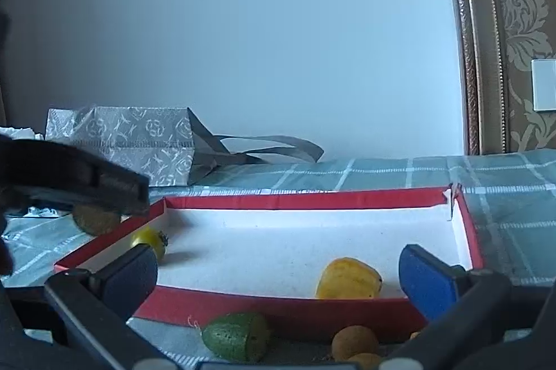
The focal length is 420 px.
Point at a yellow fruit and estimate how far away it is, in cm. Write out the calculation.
Location: (347, 277)
Edge pixels: (320, 278), (381, 278)
Apparent span = 381 - 320 = 61 px
True span: about 4.1 cm
Distance = focal length * true span / apparent span = 420 * 4.1 / 61 = 28.2 cm
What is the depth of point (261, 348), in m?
0.22
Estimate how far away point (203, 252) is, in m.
0.39
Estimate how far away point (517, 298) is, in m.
0.08
